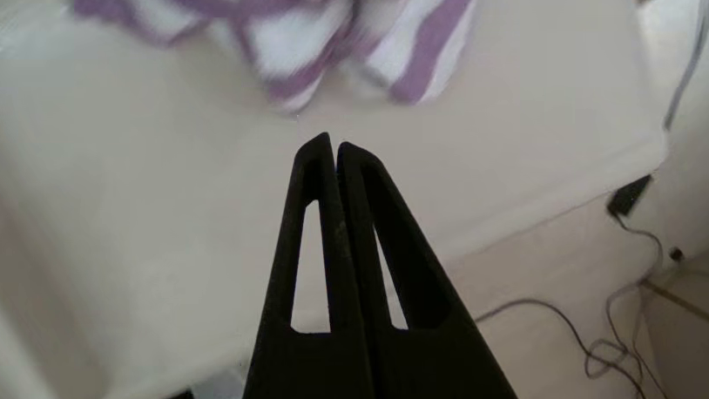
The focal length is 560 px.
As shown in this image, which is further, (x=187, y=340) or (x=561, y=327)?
(x=561, y=327)

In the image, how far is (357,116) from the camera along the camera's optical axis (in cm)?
32.8

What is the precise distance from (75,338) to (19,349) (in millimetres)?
51

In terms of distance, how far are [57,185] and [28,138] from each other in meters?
0.030

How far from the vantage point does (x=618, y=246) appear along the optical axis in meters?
1.400

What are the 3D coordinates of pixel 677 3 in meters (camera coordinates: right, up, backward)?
(0.694, 0.427, -1.262)

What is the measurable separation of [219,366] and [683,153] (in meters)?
1.335

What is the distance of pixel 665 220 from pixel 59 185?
4.670ft

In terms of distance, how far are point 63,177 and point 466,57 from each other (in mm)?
242

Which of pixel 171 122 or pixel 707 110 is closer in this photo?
pixel 171 122

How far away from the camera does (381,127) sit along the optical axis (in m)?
0.333

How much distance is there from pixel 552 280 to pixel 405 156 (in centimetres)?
114.7

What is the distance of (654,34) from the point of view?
1257mm

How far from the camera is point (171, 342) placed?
0.335m

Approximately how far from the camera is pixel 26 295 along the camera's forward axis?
0.947 ft

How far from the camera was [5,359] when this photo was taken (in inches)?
10.38

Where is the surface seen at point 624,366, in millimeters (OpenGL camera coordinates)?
(674, -419, -1488)

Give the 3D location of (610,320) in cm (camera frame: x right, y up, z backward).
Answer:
(62.1, -29.5, -144.6)

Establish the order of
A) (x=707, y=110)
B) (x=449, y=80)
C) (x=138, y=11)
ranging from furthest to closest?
(x=707, y=110), (x=449, y=80), (x=138, y=11)

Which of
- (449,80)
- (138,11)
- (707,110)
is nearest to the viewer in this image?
(138,11)

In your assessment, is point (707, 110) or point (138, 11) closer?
point (138, 11)

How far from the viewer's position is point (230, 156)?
317 mm

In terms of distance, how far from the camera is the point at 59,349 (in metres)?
0.299
